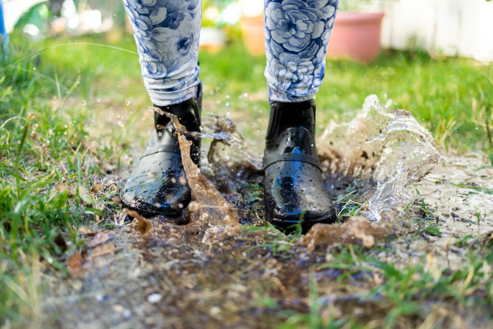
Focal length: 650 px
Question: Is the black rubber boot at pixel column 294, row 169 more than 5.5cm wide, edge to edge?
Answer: yes

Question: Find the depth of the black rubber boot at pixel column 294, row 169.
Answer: 1.087m

